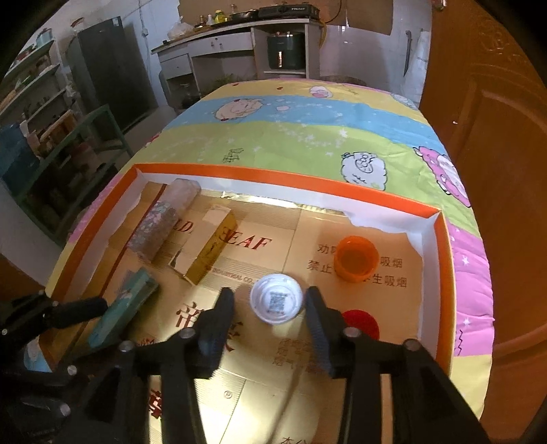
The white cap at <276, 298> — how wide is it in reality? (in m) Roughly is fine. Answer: 0.03
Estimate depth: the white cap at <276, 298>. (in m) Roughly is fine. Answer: 0.12
